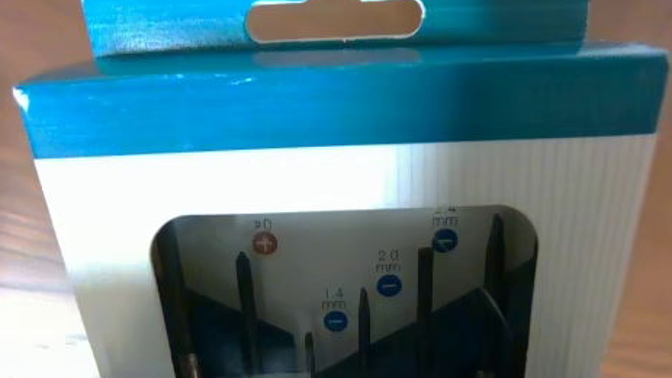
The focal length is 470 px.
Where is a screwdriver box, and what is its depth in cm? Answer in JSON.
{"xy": [425, 308], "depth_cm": 8.0}
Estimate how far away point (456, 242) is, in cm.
7.7
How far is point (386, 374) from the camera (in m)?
0.082
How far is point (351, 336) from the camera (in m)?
0.081
